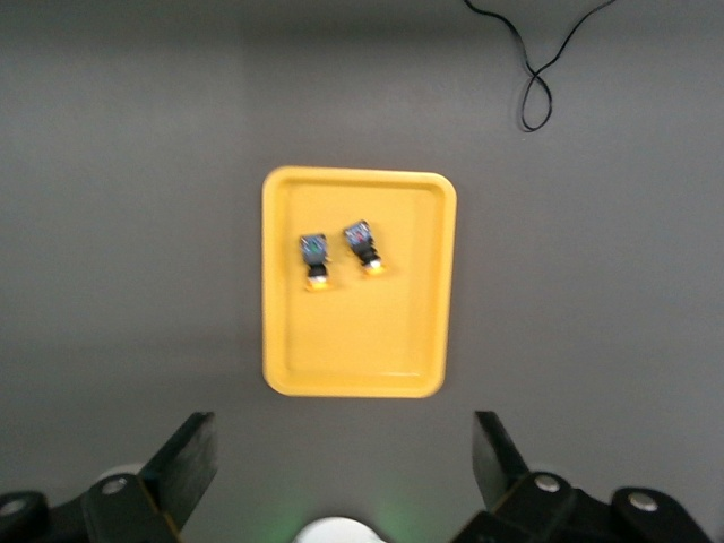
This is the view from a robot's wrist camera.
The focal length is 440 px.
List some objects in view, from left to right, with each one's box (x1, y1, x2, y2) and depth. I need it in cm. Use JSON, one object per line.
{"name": "yellow tray", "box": [262, 166, 456, 397], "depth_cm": 67.5}
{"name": "small toy figure", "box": [300, 234, 329, 291], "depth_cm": 61.3}
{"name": "small toy figure", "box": [344, 221, 385, 275], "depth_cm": 61.3}

